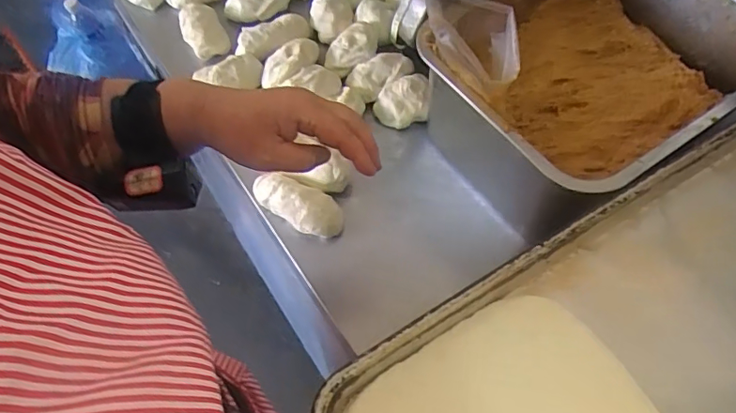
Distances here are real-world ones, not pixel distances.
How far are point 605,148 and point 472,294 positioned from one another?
0.299 metres

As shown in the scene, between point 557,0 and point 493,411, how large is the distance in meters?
0.521

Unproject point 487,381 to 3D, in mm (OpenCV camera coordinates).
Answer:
(79, 115, 346)

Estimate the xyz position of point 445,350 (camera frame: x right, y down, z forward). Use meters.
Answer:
(0.053, 0.098, 0.358)

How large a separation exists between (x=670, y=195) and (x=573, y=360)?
174 mm

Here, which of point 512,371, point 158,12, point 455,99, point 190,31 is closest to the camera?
point 512,371

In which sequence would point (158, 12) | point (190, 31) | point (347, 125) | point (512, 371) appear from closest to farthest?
1. point (512, 371)
2. point (347, 125)
3. point (190, 31)
4. point (158, 12)

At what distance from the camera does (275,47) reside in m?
0.694

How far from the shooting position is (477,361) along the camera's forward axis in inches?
13.91

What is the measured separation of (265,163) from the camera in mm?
389

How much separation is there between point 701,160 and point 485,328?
9.38 inches

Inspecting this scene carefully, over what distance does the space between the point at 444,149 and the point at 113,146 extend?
0.368m

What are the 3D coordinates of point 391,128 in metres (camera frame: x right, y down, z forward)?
(0.029, -0.099, 0.664)

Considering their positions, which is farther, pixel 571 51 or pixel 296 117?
pixel 571 51

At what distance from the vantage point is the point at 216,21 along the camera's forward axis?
29.27 inches

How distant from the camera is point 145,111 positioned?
0.385 metres

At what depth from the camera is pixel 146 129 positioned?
15.28 inches

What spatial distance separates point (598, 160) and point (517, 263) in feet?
0.836

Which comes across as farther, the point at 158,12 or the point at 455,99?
the point at 158,12

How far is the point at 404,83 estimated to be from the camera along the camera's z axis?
0.661 meters

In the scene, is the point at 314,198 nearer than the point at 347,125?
No

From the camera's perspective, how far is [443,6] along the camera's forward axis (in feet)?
1.604

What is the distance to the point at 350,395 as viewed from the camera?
342mm
